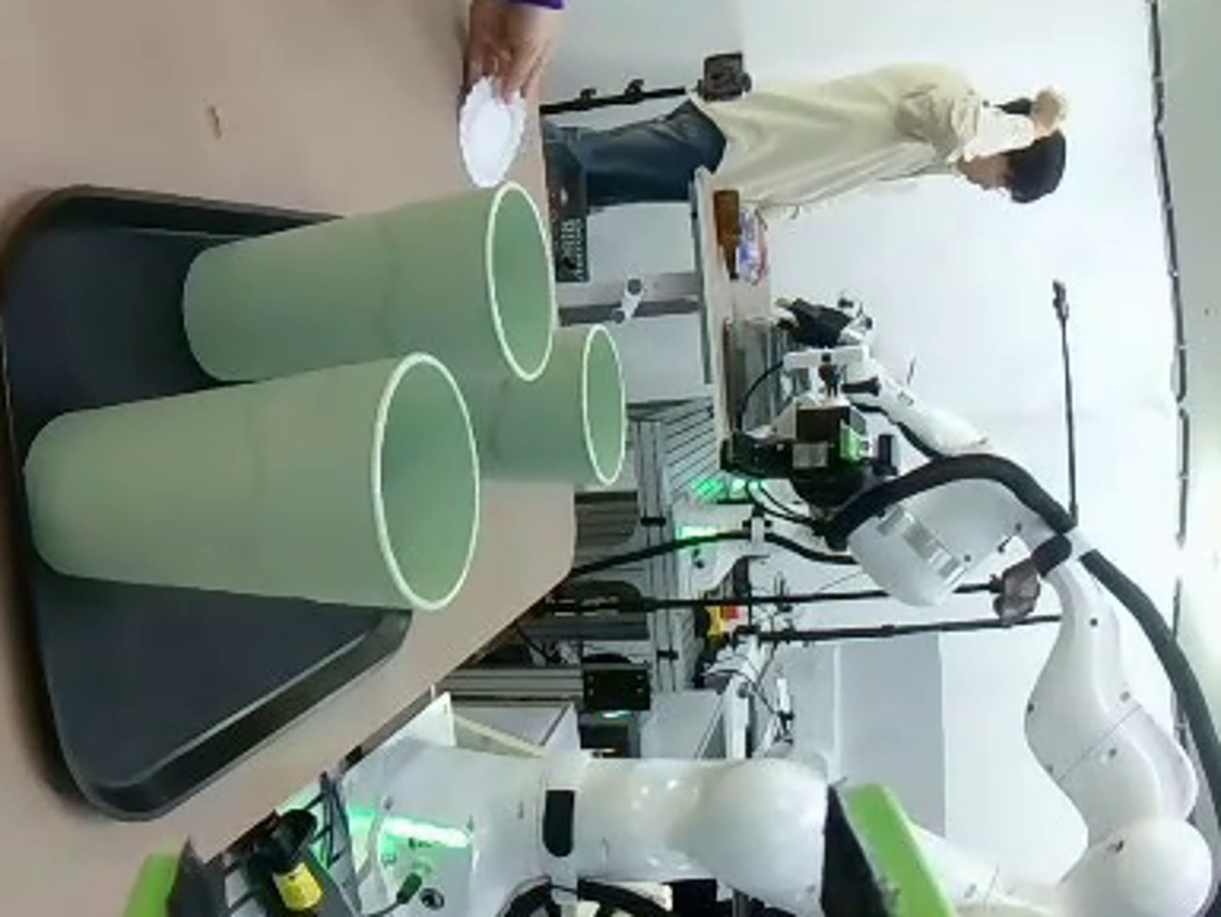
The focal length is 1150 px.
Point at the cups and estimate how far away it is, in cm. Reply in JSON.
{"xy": [321, 480], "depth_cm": 35.3}
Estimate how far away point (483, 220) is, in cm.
47.8
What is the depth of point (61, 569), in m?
0.412
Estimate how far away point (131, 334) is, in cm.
48.7
